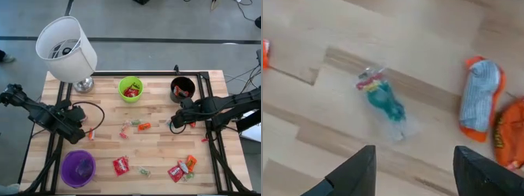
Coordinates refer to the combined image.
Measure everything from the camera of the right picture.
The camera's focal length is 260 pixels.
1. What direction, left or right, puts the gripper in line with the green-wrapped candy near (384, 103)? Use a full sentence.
To grasp the green-wrapped candy near (384, 103), the jaws have to slide left.
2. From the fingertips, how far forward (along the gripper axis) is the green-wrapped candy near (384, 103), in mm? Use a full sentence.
The approach-axis offset between the TCP and the green-wrapped candy near (384, 103) is 136 millimetres.
